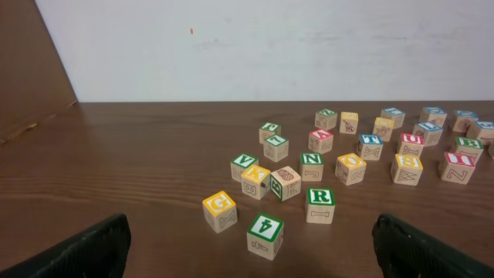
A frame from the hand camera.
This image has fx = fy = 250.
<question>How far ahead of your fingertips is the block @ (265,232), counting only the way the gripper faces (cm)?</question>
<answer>~11.7 centimeters</answer>
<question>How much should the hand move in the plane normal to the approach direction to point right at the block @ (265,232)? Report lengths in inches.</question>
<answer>0.7 inches to the right, 5.0 inches down</answer>
